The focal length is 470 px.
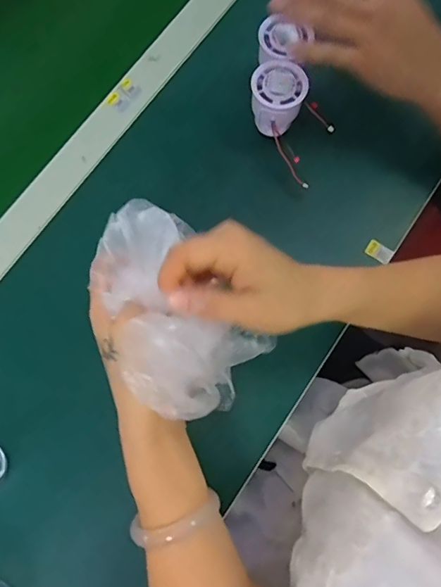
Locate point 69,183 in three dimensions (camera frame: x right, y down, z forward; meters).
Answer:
(-0.152, -0.111, 0.475)

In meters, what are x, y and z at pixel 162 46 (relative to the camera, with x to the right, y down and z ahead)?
(-0.064, -0.271, 0.517)

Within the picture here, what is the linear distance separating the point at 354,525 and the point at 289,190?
0.34 m

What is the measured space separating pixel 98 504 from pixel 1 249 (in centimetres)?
25.6

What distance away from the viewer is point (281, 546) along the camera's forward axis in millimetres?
447

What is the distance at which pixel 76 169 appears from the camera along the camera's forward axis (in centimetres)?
48.2

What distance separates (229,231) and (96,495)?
289mm

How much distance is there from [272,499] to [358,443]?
19.9 cm

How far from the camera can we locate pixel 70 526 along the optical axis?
41.9 centimetres

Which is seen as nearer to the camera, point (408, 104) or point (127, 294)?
point (127, 294)

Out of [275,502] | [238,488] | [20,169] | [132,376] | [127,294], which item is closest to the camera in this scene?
[132,376]

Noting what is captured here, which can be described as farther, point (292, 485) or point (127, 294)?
point (292, 485)

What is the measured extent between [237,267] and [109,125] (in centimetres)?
29.8

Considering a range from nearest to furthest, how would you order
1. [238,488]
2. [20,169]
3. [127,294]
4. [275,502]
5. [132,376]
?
[132,376] < [127,294] < [238,488] < [275,502] < [20,169]

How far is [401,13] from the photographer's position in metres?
0.39

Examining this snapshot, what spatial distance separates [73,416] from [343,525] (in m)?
0.28

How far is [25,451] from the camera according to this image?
1.416 feet

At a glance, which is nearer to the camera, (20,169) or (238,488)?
(238,488)

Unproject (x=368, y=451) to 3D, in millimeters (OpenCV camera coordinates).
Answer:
(89, 95, 283)

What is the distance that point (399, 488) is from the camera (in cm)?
25.0

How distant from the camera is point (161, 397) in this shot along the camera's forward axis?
0.27 metres

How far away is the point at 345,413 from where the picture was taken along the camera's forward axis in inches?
14.10

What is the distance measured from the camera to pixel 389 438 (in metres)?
0.28
